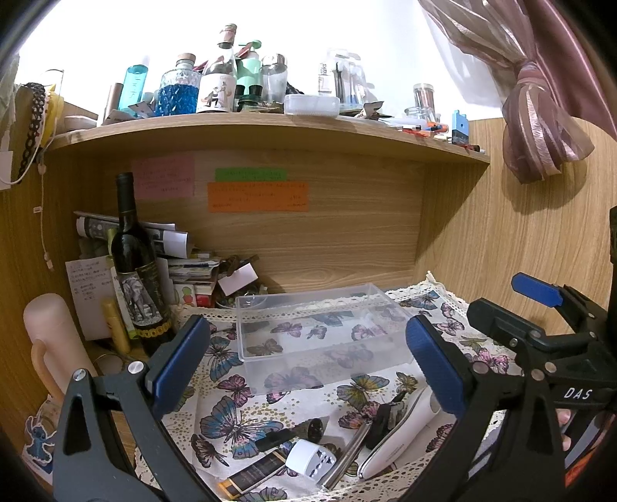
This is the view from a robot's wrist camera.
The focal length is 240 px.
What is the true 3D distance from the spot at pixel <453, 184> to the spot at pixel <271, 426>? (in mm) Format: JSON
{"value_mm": 589}
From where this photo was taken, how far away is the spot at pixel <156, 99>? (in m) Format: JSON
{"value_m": 0.230}
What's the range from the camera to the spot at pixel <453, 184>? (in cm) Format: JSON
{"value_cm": 47.0}
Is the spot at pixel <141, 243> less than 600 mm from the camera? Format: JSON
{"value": true}
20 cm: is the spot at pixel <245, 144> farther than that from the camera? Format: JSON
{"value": true}
